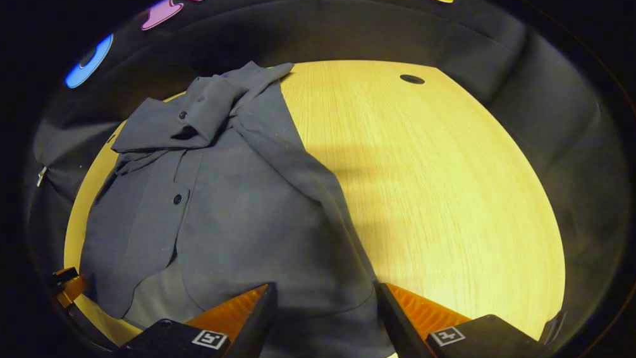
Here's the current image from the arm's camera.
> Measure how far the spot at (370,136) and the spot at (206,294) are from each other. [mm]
269
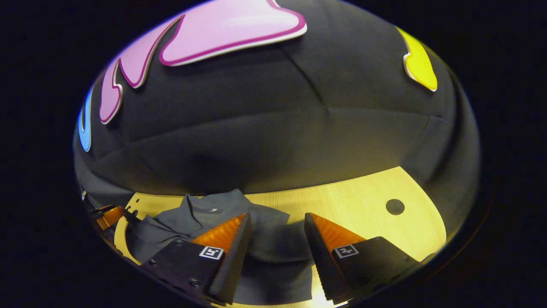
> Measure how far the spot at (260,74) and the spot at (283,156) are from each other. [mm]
142
